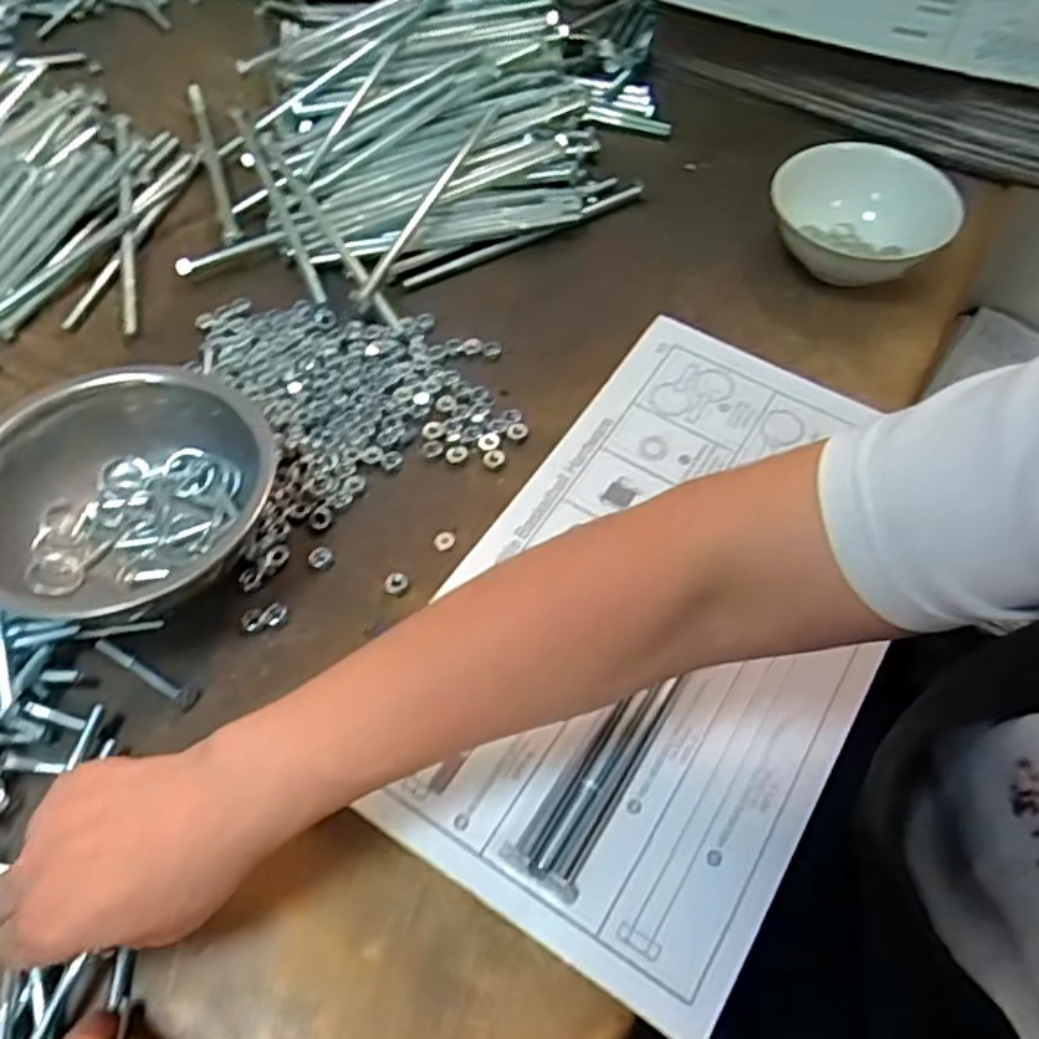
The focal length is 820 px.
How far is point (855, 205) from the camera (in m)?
0.61
